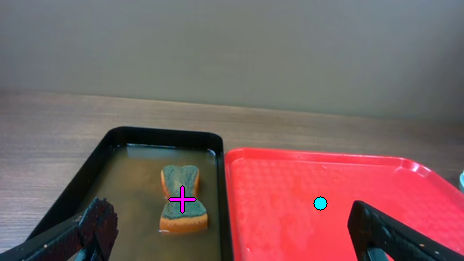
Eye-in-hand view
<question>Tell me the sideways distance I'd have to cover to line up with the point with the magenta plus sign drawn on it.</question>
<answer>Roughly 5.9 cm to the left.</answer>
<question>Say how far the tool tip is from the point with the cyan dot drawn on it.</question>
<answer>Roughly 29.4 cm.</answer>
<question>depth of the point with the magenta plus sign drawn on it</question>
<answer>I'd estimate 27.7 cm.</answer>
